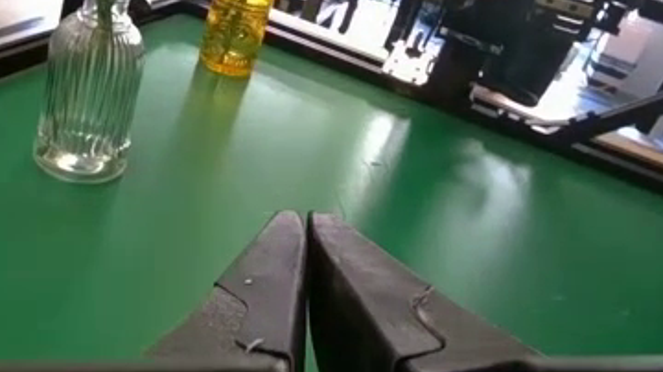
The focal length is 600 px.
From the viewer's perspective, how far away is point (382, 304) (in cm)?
7.2

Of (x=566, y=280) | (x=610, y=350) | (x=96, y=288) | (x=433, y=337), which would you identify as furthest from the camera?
(x=566, y=280)

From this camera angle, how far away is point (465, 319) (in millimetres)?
70

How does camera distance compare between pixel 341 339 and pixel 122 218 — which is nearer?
pixel 341 339

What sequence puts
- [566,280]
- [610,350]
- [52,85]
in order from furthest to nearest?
[566,280] → [610,350] → [52,85]

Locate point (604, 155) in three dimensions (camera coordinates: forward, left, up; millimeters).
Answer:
(755, -320, 38)

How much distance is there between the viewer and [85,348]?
0.279m

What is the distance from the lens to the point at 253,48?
2.048 feet

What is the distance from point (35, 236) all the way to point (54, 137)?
0.072 m

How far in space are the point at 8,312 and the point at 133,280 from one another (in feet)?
0.225

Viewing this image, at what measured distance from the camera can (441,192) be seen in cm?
55.5

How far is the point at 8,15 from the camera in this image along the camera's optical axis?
260.8 centimetres

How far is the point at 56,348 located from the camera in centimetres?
27.2

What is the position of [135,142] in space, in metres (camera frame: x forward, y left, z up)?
(0.448, 0.153, 0.033)

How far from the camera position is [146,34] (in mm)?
647

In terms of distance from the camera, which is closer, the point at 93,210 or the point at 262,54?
the point at 93,210

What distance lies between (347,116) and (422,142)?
0.084 meters

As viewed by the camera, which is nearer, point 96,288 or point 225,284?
point 225,284

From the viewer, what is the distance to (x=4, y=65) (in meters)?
0.459

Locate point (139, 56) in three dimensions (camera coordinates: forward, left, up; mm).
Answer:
(367, 124, 84)

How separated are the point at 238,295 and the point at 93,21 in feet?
1.055

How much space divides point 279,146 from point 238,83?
0.411 feet

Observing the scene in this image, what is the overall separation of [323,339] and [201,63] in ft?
1.875
